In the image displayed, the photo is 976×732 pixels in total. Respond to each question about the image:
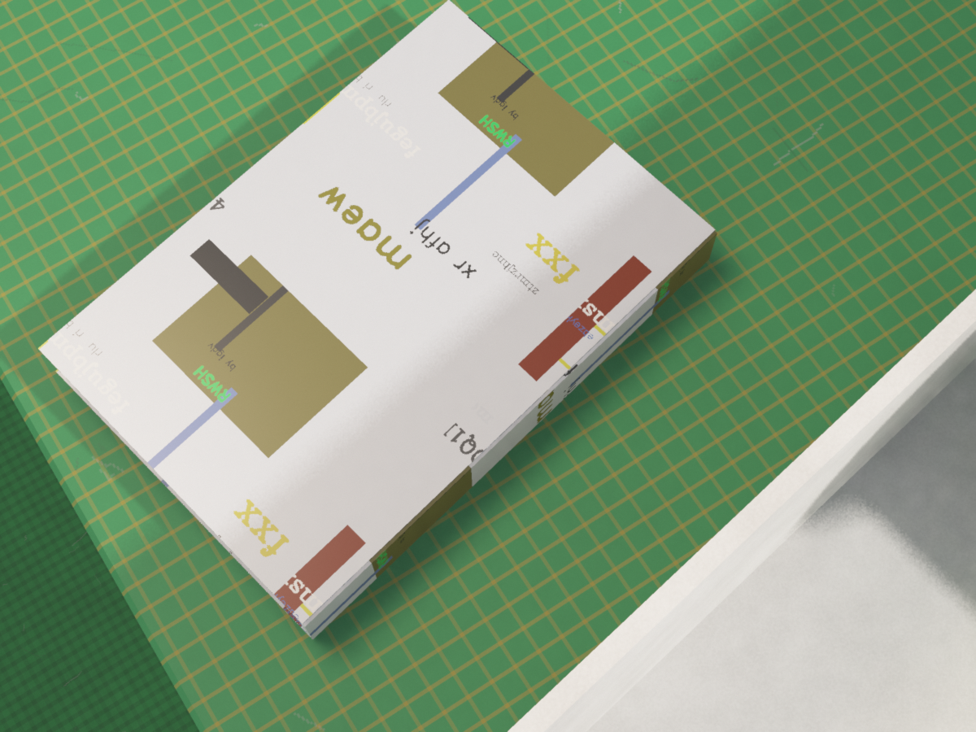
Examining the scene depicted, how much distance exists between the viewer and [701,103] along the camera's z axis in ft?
1.755

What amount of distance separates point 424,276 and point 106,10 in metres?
0.162

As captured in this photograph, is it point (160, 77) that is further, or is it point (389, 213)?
point (160, 77)

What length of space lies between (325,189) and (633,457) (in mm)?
131

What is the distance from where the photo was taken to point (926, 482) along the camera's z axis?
0.484m

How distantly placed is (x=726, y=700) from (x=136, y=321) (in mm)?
214

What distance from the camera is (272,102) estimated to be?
536mm

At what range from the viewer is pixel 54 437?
0.495 metres

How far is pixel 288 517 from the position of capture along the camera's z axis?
1.518 feet

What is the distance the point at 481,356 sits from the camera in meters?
0.480

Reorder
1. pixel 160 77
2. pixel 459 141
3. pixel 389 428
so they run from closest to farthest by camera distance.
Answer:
1. pixel 389 428
2. pixel 459 141
3. pixel 160 77

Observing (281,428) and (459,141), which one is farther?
(459,141)

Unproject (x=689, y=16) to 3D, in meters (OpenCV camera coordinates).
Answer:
(0.071, -0.123, 0.547)

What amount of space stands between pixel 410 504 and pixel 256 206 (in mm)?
111

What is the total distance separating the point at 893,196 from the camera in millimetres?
522

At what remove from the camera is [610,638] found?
351 mm

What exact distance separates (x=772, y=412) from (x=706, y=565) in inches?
5.84

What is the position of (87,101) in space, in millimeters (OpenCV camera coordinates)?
(-138, -91, 537)

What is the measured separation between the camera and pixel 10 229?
0.520 m

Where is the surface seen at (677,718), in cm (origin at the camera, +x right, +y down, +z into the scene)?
(5.6, 10.4, 46.0)

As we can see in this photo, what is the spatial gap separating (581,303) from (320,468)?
0.096m

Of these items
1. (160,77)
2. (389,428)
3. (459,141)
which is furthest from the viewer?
(160,77)
